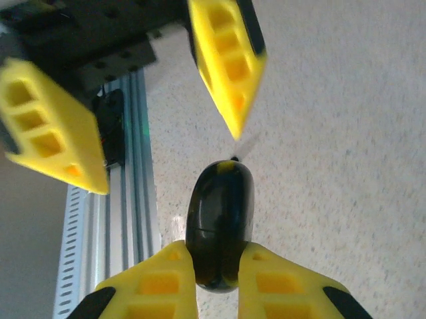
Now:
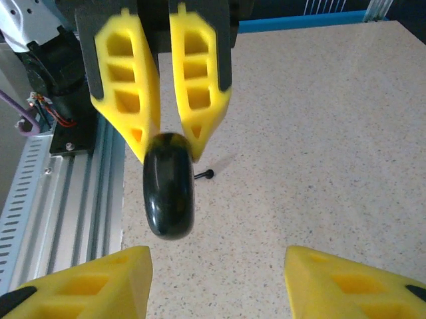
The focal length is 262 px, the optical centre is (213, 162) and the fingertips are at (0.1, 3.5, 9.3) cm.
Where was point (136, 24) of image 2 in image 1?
[28, 69]
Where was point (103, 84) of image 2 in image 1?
[16, 138]
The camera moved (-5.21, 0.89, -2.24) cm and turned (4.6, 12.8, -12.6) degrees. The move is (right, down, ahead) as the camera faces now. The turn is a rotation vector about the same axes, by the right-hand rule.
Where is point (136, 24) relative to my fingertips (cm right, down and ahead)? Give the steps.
In image 1: (28, 69)
Lens distortion: small
With the camera's turn undone = (28, 69) rotated by (-4.6, -12.8, 12.6) degrees = (-39, 25)
Shift in x = -39 - 136 = -175 px
Pixels from centre = -39 - 213 = -252 px
Depth = (focal length * move right - pixels from centre * move ahead) / shift = (262 * (-5.21) - (-252) * (-2.24)) / (-175) = (-1365.02 - 564.48) / (-175) = -1929.5 / (-175) = 11.0 cm
Right of the camera = (x - centre x) * depth / focal length = (136 - 213) * 11.0 / 262 = -3.2 cm
Down from the camera = (y - centre y) * depth / focal length = (24 - 162) * 11.0 / 262 = -5.8 cm
Offset = (right, down, depth) - fingertips = (-3.2, -5.8, 11.0) - (0.1, 3.5, 9.3) = (-3.3, -9.3, 1.7) cm
Would closing now pinch that exact spot? no
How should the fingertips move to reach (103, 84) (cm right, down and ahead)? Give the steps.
In image 1: (16, 138)
Lens distortion: small
With the camera's turn undone = (16, 138) rotated by (-4.6, -12.8, 12.6) degrees = (-81, 97)
Shift in x = -81 - 103 = -184 px
Pixels from centre = -81 - 213 = -294 px
Depth = (focal length * move right - pixels from centre * move ahead) / shift = (262 * (-5.21) - (-294) * (-2.24)) / (-184) = (-1365.02 - 658.56) / (-184) = -2023.58 / (-184) = 11.0 cm
Right of the camera = (x - centre x) * depth / focal length = (103 - 213) * 11.0 / 262 = -4.6 cm
Down from the camera = (y - centre y) * depth / focal length = (84 - 162) * 11.0 / 262 = -3.3 cm
Offset = (right, down, depth) - fingertips = (-4.6, -3.3, 11.0) - (0.1, 3.5, 9.3) = (-4.7, -6.8, 1.7) cm
Would closing now pinch that exact spot? no
